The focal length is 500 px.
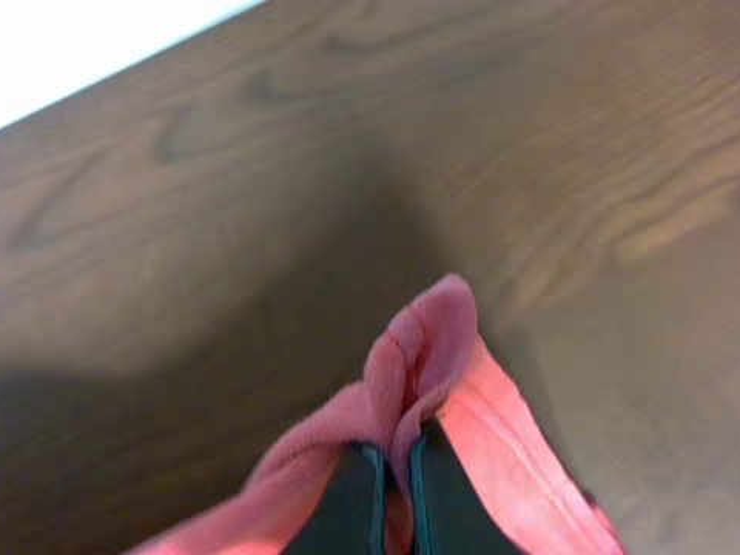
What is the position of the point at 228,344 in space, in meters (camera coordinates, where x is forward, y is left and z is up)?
(0.391, 0.108, -0.052)

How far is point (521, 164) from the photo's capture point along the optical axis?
0.395 meters

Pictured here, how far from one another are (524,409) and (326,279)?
17.8 cm

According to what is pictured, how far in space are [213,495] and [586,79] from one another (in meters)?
0.438

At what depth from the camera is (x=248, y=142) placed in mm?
422

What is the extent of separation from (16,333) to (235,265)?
18.3 centimetres

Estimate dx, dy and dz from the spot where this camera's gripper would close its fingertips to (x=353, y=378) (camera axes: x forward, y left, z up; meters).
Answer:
(0.285, 0.017, -0.042)

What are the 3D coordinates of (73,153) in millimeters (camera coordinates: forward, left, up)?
(435, 251, 105)

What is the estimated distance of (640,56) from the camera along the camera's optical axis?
0.402 metres

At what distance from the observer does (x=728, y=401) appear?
13.56 inches

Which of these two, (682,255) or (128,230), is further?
(128,230)

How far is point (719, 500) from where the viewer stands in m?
0.333

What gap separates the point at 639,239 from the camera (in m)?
0.374

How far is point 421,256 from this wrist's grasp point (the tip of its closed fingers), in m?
0.300

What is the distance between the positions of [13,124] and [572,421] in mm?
521

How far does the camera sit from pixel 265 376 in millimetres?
383

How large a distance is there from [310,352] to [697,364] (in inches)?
11.27

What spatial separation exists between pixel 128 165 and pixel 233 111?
0.098 metres

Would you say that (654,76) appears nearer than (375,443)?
No

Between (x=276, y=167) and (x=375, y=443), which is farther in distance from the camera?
(x=276, y=167)

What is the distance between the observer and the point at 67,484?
383mm

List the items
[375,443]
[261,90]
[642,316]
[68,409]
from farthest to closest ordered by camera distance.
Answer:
[261,90]
[68,409]
[642,316]
[375,443]

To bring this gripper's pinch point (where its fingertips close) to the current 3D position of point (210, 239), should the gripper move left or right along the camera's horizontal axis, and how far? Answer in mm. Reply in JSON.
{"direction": "left", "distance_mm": 132}

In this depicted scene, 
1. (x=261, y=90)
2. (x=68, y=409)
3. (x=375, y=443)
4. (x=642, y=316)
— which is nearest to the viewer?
(x=375, y=443)

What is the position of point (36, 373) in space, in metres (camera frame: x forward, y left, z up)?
(0.402, 0.260, -0.075)

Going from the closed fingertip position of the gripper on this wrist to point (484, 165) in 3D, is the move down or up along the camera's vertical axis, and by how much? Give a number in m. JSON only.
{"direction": "up", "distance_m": 0.124}

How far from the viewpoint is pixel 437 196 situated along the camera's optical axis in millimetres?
396
